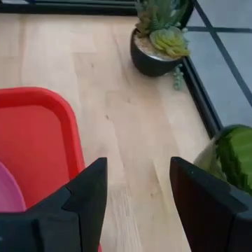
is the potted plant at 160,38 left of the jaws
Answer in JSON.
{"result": false}
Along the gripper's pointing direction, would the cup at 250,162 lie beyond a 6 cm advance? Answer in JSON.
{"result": true}
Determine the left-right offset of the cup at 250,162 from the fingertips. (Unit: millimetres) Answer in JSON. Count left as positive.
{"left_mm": -149}
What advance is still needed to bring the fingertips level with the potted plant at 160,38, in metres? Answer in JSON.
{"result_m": 0.305}
